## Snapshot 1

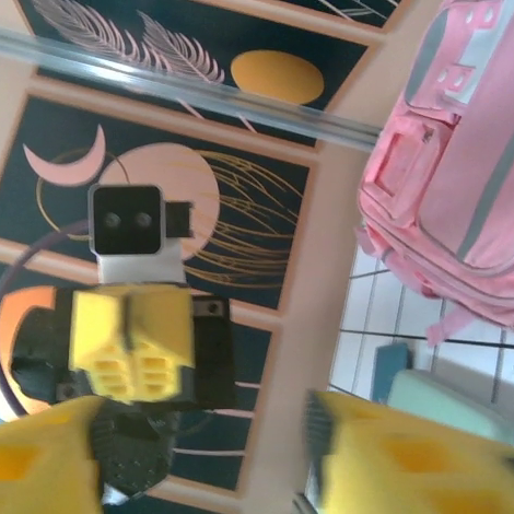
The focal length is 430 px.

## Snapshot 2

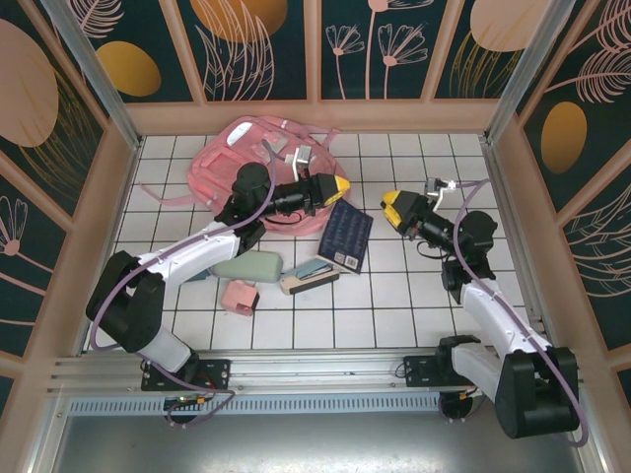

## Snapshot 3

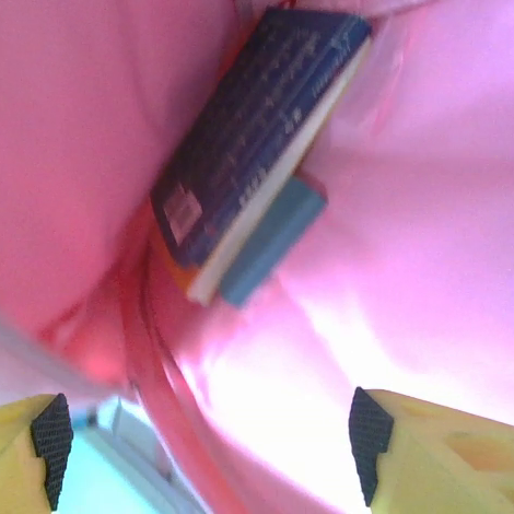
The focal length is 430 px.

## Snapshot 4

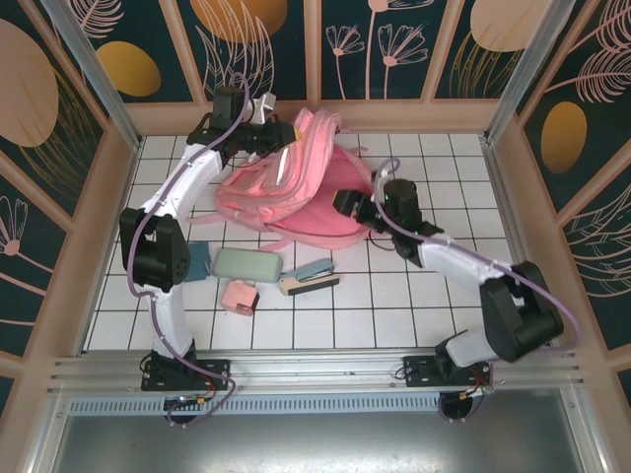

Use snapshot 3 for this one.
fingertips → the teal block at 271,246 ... 18.0 cm.
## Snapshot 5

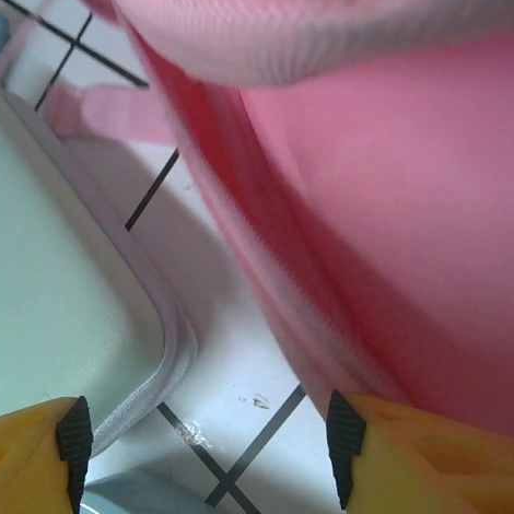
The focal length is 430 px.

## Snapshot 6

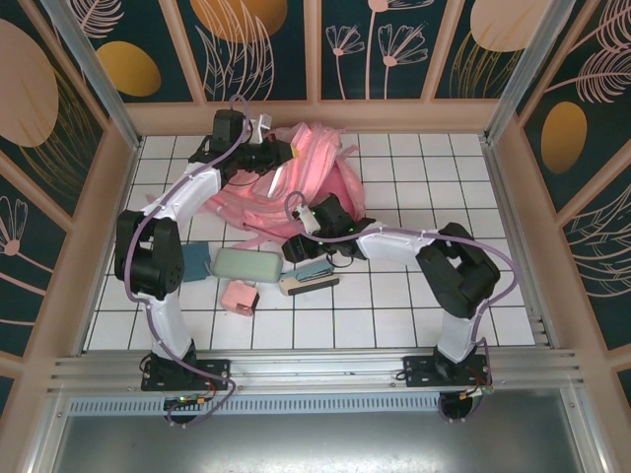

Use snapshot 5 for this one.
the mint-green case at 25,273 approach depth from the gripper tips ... 6.4 cm.
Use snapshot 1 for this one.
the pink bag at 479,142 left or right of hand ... Right.
